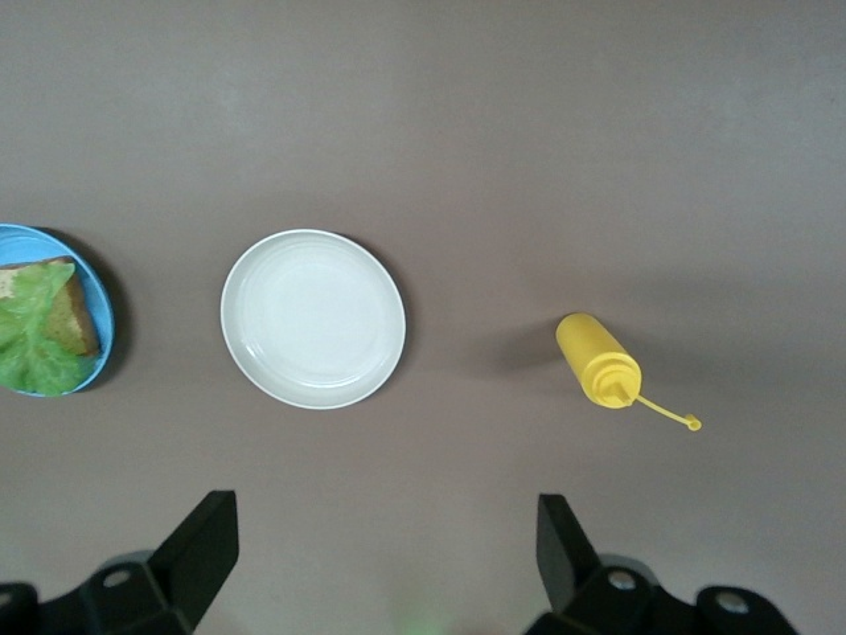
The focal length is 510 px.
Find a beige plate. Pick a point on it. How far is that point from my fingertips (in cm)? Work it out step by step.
Where the fingertips would meet: pixel (392, 506), depth ~ 16.4 cm
Beige plate: pixel (313, 318), depth ~ 56.0 cm
Ahead = object depth - fingertip depth = 56.0 - 16.4 = 39.6 cm
Right of the fingertips ~ -11.2 cm
Down from the fingertips ~ -6.1 cm
Distance = sqrt(ahead**2 + right**2 + down**2) = sqrt(39.6**2 + (-11.2)**2 + (-6.1)**2) = 41.6 cm
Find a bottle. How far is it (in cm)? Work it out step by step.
Location: (602, 360)
Edges: (599, 405), (639, 365)
Apparent size = sqrt((639 - 599)**2 + (405 - 365)**2) = 57 px
Real size ~ 4.5 cm
Distance from the camera = focal length * real size / apparent size = 510 * 4.5 / 57 = 40.3 cm
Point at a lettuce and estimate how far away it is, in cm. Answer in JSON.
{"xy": [33, 344], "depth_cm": 55.8}
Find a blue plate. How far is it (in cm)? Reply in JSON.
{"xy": [95, 285], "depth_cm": 55.9}
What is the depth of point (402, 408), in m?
0.587
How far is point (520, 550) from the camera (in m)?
0.629
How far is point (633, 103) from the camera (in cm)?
48.3
